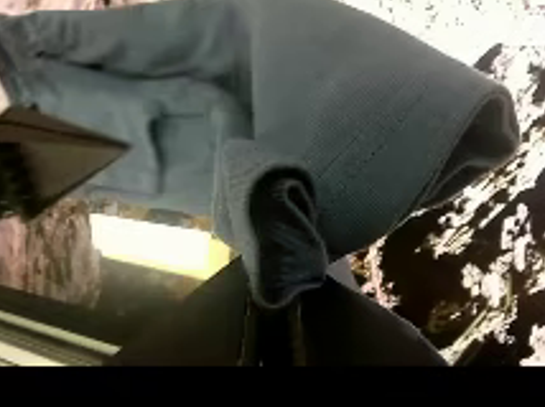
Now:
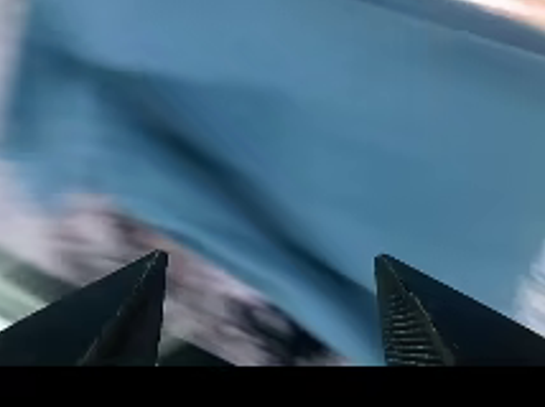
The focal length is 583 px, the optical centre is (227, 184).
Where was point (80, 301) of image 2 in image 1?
on the gripper
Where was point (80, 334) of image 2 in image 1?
on the gripper
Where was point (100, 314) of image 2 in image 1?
on the gripper
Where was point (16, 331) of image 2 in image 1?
on the gripper
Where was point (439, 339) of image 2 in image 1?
on the gripper
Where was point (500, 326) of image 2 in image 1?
on the gripper
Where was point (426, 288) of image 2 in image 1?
on the gripper
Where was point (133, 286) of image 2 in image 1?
on the gripper
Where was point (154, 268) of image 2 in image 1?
on the gripper
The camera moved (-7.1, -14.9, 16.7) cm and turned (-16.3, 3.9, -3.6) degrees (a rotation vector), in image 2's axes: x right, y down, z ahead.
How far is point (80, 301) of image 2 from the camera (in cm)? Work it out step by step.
In image 1: it moves with the camera, so can't triangulate
Depth: about 13.1 cm
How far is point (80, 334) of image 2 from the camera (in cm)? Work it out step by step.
In image 1: it moves with the camera, so can't triangulate
Depth: about 11.5 cm
